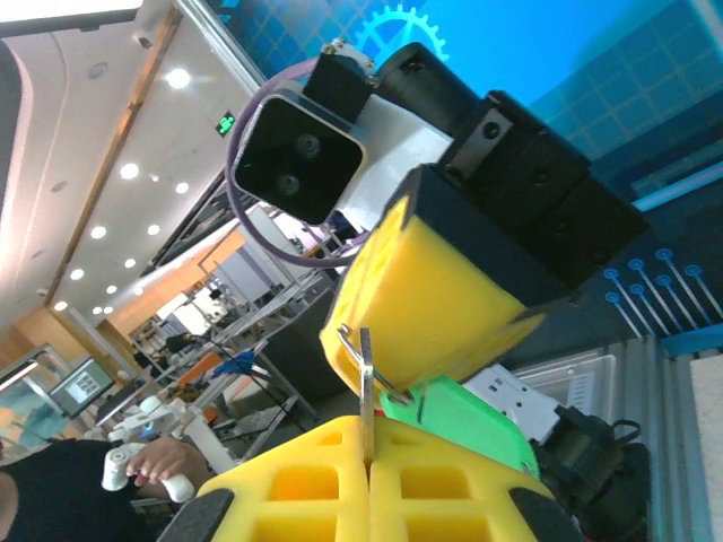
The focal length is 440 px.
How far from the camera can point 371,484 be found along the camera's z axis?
0.06 m

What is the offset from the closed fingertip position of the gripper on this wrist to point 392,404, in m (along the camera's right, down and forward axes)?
(0.005, -0.006, 0.006)

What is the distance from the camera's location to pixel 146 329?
4.81 metres

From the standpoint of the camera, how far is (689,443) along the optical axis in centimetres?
50.6

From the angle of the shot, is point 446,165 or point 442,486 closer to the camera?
point 442,486

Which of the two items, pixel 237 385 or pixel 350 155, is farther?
pixel 237 385

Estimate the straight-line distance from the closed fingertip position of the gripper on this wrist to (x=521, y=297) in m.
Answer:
0.05

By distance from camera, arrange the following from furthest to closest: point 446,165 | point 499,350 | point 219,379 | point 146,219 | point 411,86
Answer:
point 146,219, point 219,379, point 411,86, point 446,165, point 499,350

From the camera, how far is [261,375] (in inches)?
123.23

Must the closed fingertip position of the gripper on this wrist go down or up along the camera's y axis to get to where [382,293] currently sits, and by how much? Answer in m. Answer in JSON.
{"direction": "up", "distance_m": 0.031}

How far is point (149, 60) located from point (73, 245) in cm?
240.2

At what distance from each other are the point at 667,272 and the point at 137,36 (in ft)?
10.21

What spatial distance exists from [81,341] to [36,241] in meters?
1.32

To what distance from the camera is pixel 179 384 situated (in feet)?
11.80

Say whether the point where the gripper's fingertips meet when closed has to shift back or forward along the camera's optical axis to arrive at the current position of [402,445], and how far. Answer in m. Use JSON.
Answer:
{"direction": "back", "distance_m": 0.017}

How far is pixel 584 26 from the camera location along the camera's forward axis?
515 millimetres

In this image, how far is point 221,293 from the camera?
4994 mm

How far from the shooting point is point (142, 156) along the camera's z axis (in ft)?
12.64

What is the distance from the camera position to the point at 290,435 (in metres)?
3.05

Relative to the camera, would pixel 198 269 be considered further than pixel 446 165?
Yes

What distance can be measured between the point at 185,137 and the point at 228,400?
236.6 cm

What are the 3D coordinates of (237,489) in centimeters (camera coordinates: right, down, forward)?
(-1.8, 3.1, 6.3)

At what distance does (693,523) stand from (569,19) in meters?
0.56

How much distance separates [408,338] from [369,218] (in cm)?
10.0

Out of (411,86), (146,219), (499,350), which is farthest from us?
(146,219)

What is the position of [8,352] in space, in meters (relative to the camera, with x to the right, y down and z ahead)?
(-3.600, 0.785, 4.441)

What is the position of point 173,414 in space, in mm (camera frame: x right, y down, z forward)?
(-417, 307, 968)
